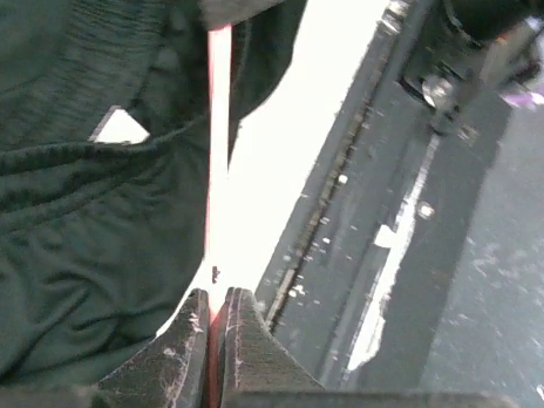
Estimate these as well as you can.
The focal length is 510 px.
Input: how far away is the surface at column 70, row 189 from the camera in this shot
A: 0.259 m
B: 0.158 m
Output: A
Input: how far away is the surface at column 138, row 366 from the camera in this shot
A: 0.172 m
B: 0.086 m
Output: B
Input: how far away is the surface at column 143, row 52 from the camera in this shot
A: 0.294 m
B: 0.180 m
C: 0.479 m
D: 0.781 m
Output: A
Input: how far away is the surface at column 148, row 293 from the camera in this shot
A: 1.130 m
B: 0.272 m
C: 0.133 m
D: 0.554 m
Output: B
Input: how far away is the surface at column 250, row 145 from the camera in this shot
A: 0.203 m
B: 0.118 m
C: 0.347 m
D: 0.069 m
Output: C
